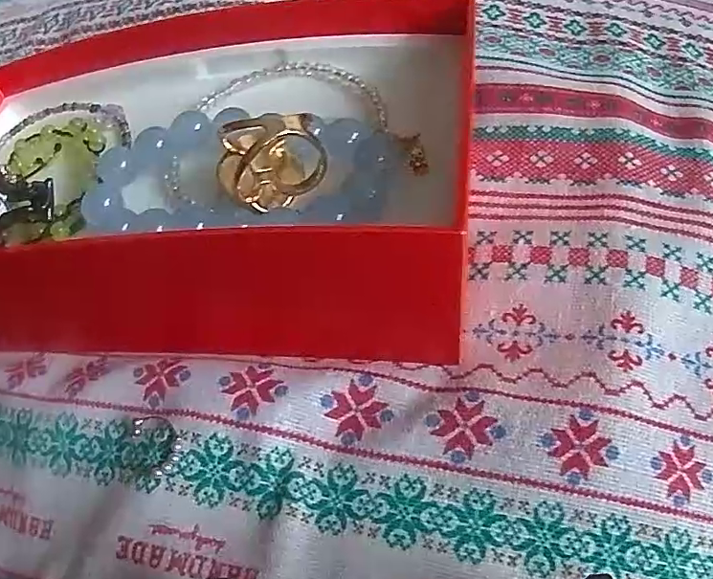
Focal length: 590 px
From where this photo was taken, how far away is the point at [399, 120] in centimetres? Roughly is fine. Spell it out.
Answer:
fifteen centimetres
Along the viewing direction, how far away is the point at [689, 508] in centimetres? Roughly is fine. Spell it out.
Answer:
twelve centimetres
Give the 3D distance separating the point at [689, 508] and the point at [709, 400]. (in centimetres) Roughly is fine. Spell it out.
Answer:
three centimetres
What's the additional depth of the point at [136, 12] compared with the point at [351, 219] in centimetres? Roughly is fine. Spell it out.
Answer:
twelve centimetres
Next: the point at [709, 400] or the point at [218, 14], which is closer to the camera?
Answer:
the point at [709, 400]
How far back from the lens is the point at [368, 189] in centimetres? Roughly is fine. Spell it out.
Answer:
fourteen centimetres
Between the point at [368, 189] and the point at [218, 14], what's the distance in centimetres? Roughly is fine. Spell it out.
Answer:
nine centimetres
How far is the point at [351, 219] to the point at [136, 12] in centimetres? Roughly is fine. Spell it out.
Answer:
twenty-one centimetres
